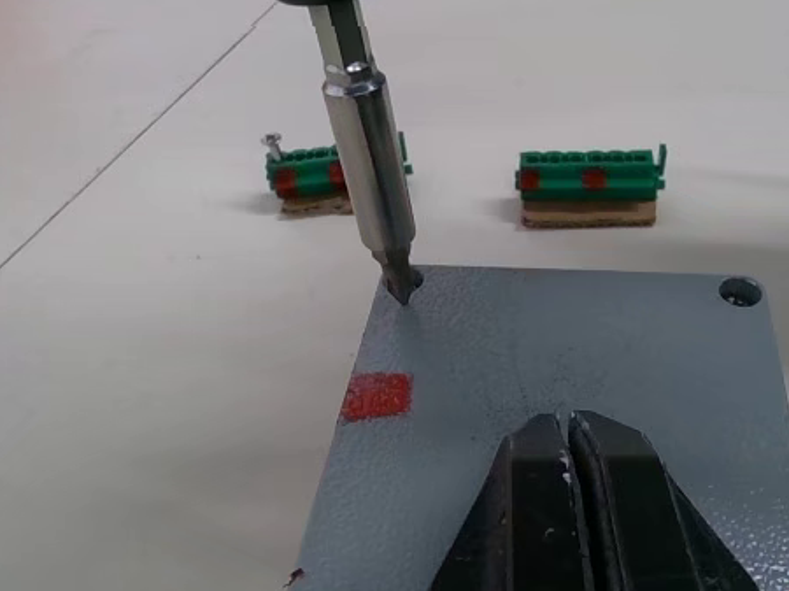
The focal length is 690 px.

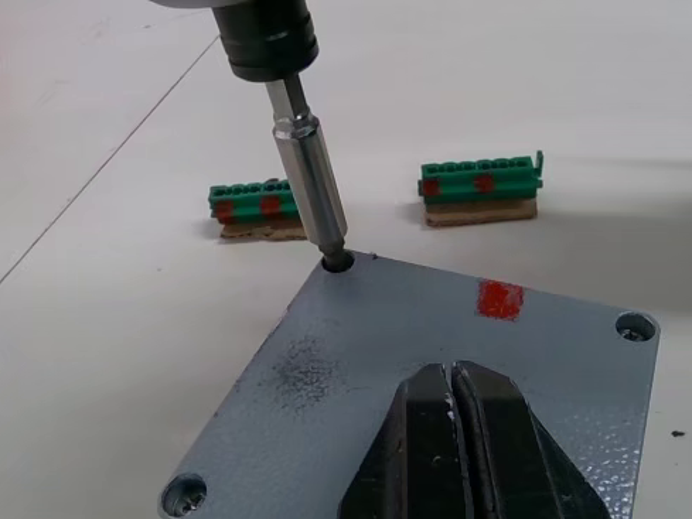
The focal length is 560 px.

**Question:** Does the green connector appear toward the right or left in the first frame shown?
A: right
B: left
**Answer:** A

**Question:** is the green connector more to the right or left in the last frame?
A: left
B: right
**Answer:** B

